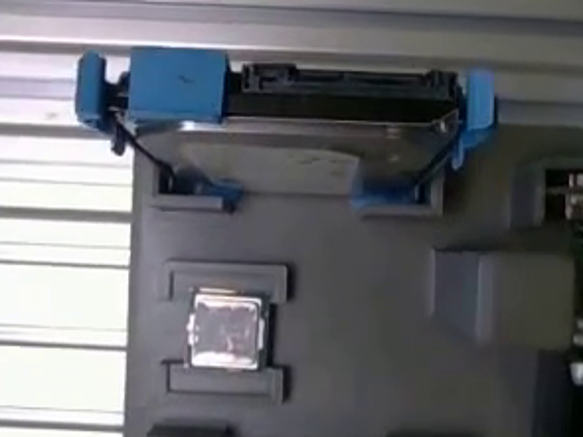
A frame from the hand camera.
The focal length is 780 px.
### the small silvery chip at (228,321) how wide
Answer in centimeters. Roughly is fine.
3

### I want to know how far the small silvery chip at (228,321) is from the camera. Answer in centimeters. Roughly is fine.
35

